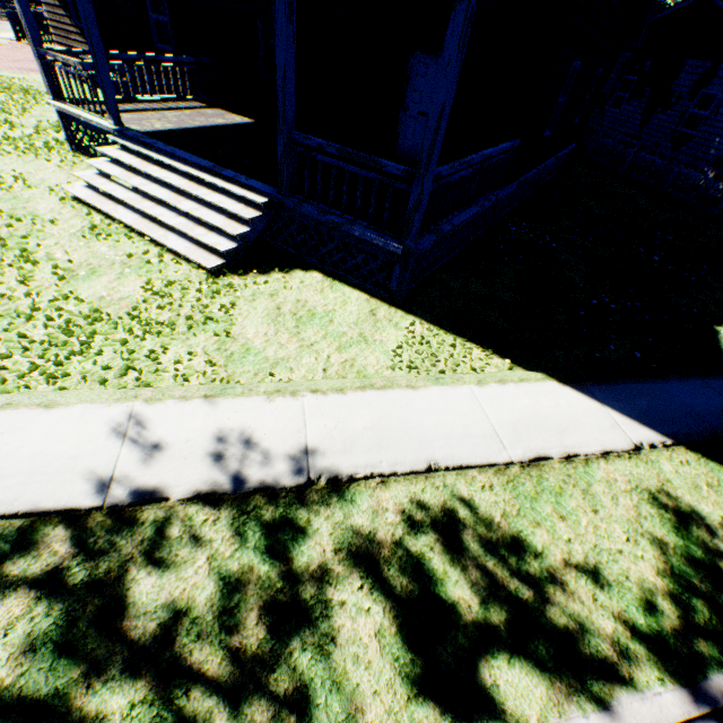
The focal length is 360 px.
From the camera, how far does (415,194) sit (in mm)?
5020

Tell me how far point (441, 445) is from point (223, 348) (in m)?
3.08

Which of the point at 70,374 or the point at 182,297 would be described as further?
the point at 182,297

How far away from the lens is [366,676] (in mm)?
2514

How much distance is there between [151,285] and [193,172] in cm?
265

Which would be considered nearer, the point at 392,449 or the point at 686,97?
the point at 392,449

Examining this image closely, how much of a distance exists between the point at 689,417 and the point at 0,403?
8308 mm

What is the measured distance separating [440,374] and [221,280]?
12.7ft

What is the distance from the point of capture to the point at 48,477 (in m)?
3.21

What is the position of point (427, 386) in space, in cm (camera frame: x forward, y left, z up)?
(471, -86, -33)

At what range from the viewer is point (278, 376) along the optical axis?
4.62 metres

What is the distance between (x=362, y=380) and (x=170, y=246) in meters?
4.33

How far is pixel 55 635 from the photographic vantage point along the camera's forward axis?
8.03 ft

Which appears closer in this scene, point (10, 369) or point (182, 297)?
point (10, 369)

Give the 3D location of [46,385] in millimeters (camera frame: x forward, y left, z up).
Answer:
(4031, 3508, -271)

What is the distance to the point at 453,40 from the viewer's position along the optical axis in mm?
3922

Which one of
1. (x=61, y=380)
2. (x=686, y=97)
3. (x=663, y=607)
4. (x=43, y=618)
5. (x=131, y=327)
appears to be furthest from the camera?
(x=686, y=97)

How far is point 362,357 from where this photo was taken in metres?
5.11

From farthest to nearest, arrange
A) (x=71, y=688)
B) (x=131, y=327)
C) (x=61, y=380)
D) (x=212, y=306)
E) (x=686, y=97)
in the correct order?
(x=686, y=97) > (x=212, y=306) > (x=131, y=327) > (x=61, y=380) > (x=71, y=688)

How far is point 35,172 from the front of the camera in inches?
325

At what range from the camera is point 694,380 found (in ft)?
18.5

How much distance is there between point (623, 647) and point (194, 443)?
409cm

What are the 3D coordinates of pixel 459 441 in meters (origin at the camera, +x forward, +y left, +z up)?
(4.14, -1.12, -0.91)
